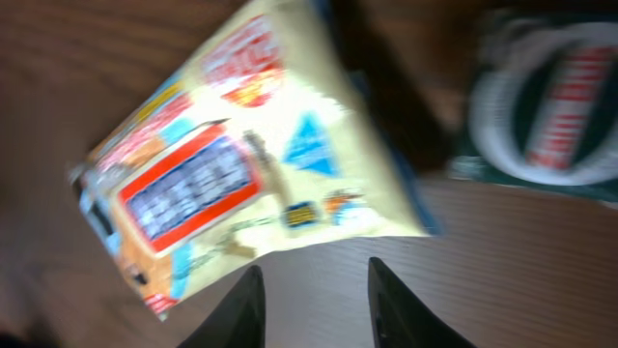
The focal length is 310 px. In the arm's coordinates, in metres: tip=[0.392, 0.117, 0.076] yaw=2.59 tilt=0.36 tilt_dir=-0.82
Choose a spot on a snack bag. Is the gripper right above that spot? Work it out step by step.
Snack bag: at (243, 170)
Spot straight below the gripper: (346, 215)
Gap right in the picture ≈ -0.052 m
Gap up in the picture ≈ 0.015 m
Picture right, in the arm's axes = (cos(yaw), sin(yaw)) = (cos(2.59), sin(2.59)) = (-0.852, 0.524)
Picture up, in the arm's axes = (-sin(yaw), cos(yaw)) = (-0.524, -0.852)
Move = gap right · picture right + gap up · picture up = -0.052 · (-0.852, 0.524) + 0.015 · (-0.524, -0.852) = (0.036, -0.040) m
Goal = tip + move = (0.392, 0.117) + (0.036, -0.040) = (0.428, 0.077) m
Length of the move = √(0.036² + (-0.040)²) = 0.054 m
Lined up (within 0.02 m)? 0.054 ≥ 0.02, so no
